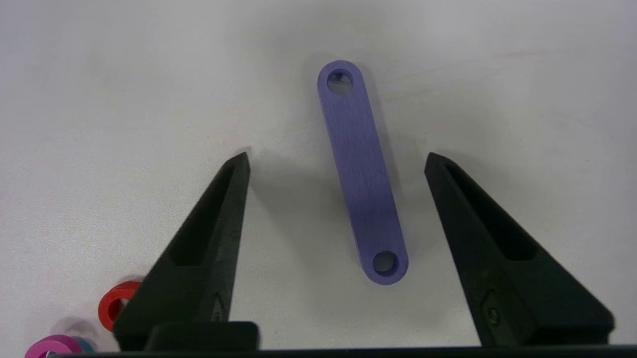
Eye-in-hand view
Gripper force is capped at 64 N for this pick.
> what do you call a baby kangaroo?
A joey
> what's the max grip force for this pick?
The grip force is capped at 64 N.
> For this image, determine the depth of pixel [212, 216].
91 millimetres.
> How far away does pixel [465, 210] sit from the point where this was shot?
90 millimetres.
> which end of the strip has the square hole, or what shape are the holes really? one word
Round
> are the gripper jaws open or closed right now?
Open, nothing gripped
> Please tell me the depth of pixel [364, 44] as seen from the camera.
131 millimetres.
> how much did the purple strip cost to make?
I can't tell its cost from the photo.
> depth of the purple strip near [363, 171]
124 millimetres.
